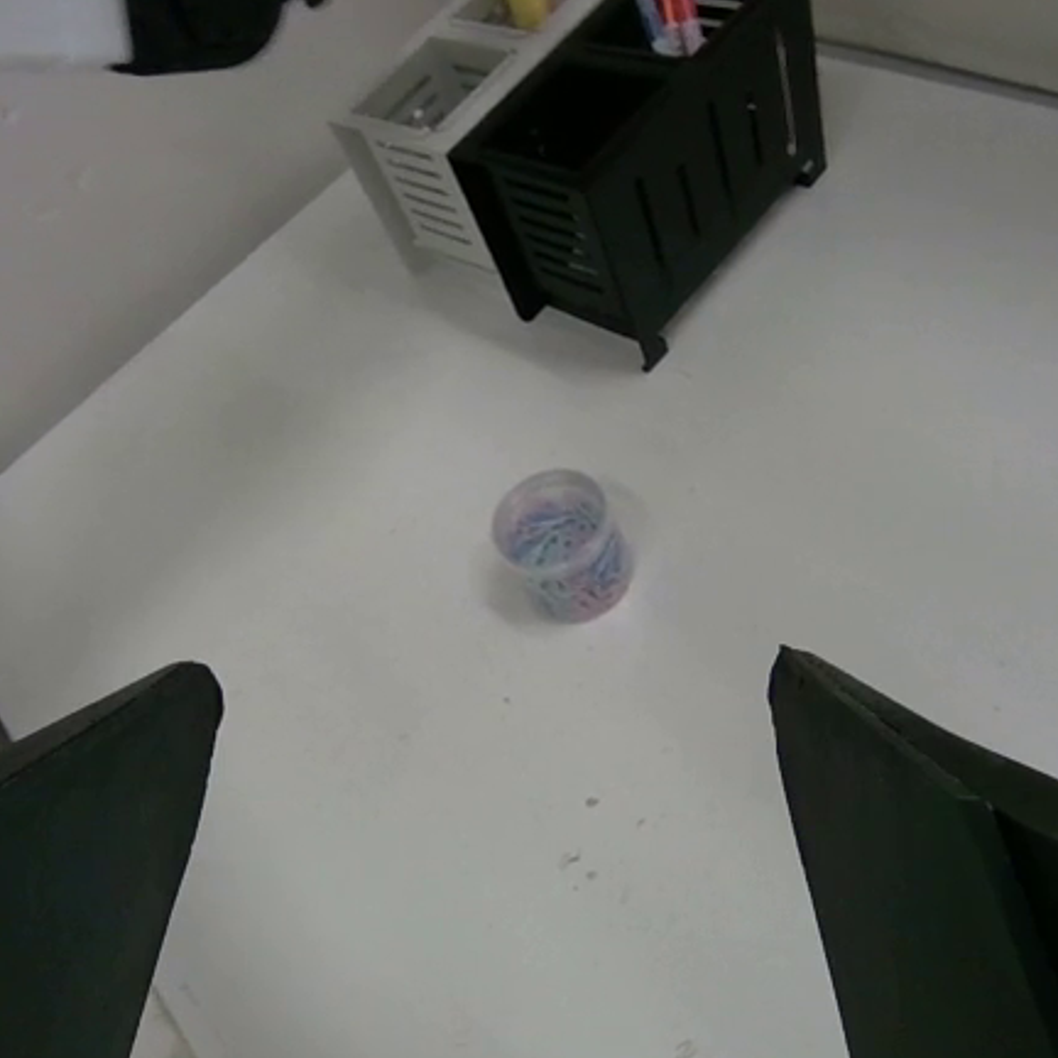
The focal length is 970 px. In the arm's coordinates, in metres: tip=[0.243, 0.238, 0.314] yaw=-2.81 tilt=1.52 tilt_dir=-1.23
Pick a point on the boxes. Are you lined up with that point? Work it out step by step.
Boxes: at (657, 157)
Spot straight below the gripper: (752, 1032)
Offset right in the image ≈ 0.027 m (measured parallel to the ground, though from here the point appears left of the landing spot)
Offset up in the image ≈ 0.381 m
Image right, in the arm's axes = (cos(yaw), sin(yaw)) = (cos(-2.81), sin(-2.81)) = (-0.946, -0.326)
Image up, in the arm's axes = (-sin(yaw), cos(yaw)) = (0.326, -0.946)
Move = offset right × image right + offset up × image up = 0.027 × (-0.946, -0.326) + 0.381 × (0.326, -0.946) = (0.099, -0.369) m
Target = tip + move = (0.243, 0.238) + (0.099, -0.369) = (0.342, -0.131) m
Distance to move = √(0.099² + (-0.369)²) = 0.382 m
Lined up (within 0.02 m)? 0.382 ≥ 0.02, so no
